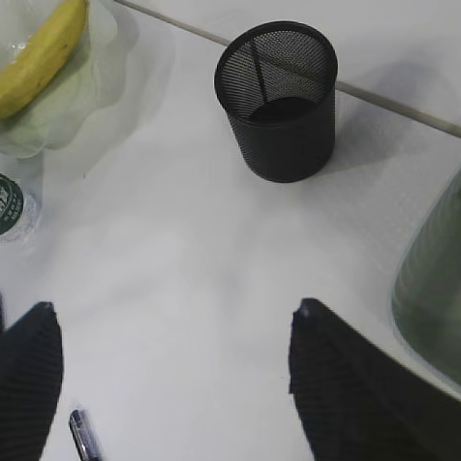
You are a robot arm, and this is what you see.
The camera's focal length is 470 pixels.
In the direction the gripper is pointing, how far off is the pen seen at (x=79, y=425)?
18.4 cm

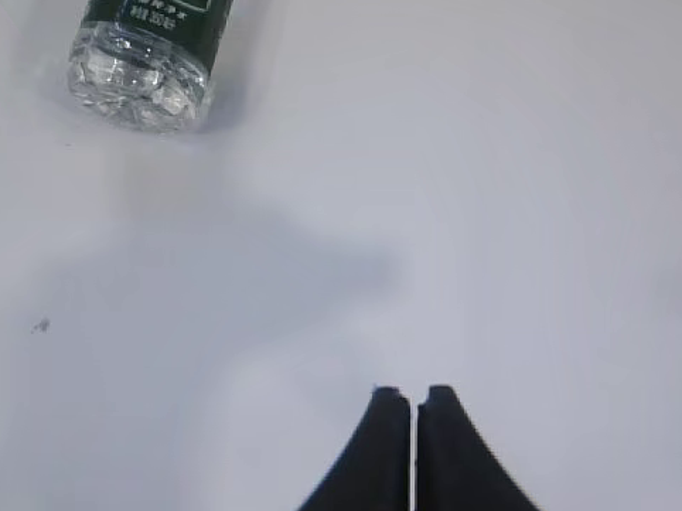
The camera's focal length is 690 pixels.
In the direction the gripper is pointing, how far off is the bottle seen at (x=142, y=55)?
23.2 cm

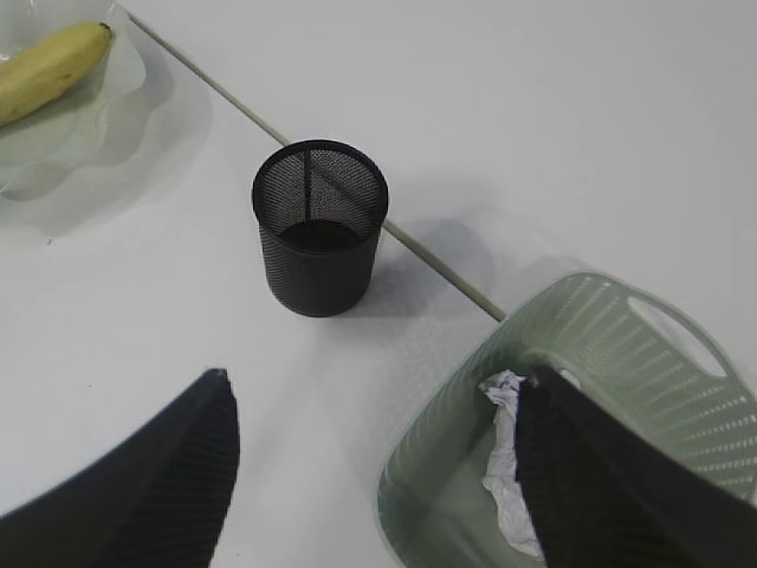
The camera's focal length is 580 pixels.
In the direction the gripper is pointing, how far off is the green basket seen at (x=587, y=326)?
24.0 cm

